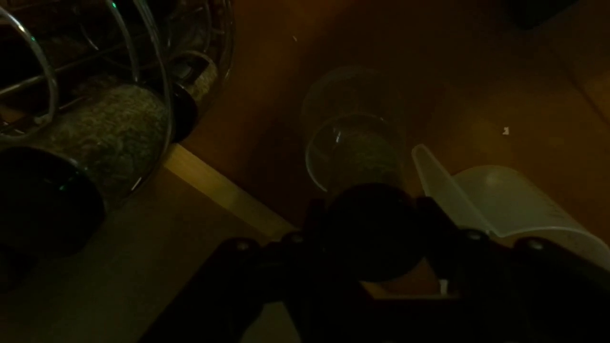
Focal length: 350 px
At what distance from the camera does pixel (x=52, y=152) appear? Give it in centimetres. roughly 12.7 centimeters
Can you tell me which is farther away, pixel (x=26, y=299) or pixel (x=100, y=244)? pixel (x=100, y=244)
distance from camera to pixel (x=505, y=26)? Give it in centimetres. roughly 29.3 centimeters
